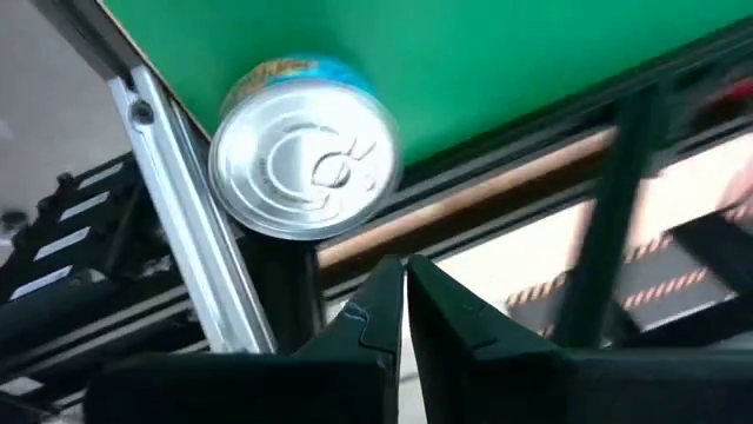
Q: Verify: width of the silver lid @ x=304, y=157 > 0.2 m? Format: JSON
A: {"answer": false}
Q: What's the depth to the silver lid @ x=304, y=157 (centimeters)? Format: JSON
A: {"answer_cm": 17.8}
